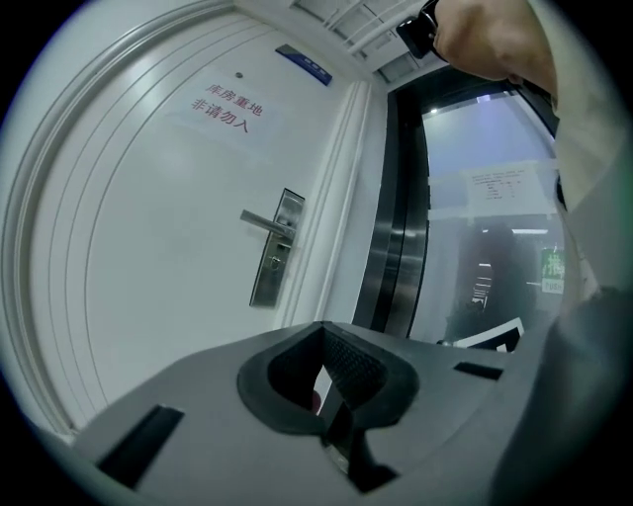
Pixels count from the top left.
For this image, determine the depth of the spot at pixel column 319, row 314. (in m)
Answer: 0.425 m
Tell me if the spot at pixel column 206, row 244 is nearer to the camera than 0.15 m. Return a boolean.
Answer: false
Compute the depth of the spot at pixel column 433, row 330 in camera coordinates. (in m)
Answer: 0.426 m
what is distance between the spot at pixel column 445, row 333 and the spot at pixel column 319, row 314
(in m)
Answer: 0.462 m
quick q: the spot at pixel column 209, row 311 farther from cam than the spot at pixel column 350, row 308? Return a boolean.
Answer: false
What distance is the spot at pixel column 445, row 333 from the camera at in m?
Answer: 0.397 m
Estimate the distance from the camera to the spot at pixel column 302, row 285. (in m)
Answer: 0.408 m
